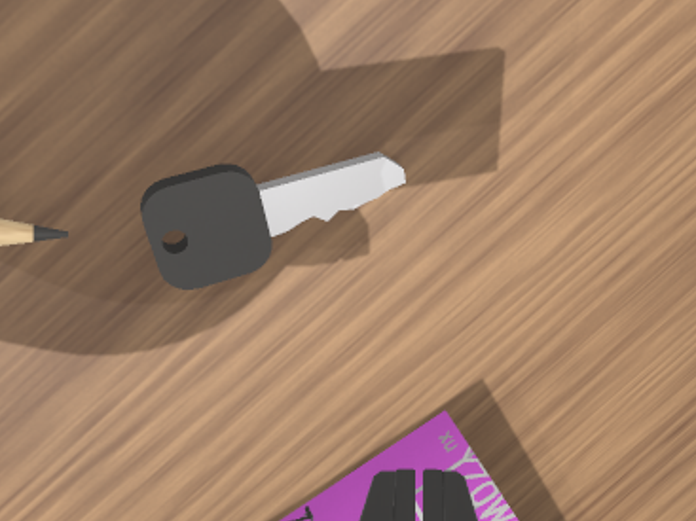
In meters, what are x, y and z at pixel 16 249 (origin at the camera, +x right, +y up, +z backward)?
(-0.050, 0.002, -0.132)

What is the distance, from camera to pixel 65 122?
4.95 inches

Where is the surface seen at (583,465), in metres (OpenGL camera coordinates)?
(0.055, -0.048, -0.191)

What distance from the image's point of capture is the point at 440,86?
0.140 m

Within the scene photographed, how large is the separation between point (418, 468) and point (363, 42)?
0.081 metres

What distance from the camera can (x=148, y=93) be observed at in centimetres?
12.7

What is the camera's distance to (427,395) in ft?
0.551

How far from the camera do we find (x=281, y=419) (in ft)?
0.525

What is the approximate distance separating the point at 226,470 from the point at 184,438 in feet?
0.038

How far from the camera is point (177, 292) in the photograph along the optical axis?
0.142 metres

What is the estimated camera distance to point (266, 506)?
0.168 m

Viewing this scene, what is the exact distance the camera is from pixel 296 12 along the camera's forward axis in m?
0.128
